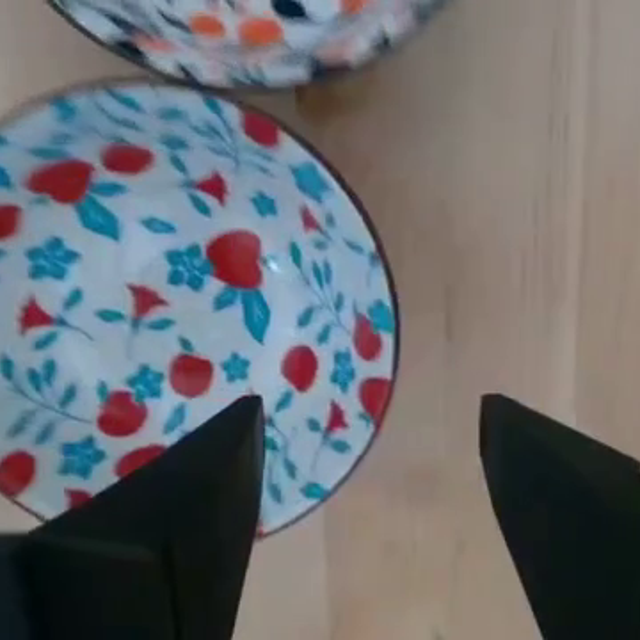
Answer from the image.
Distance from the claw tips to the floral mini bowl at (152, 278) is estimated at 11 cm.
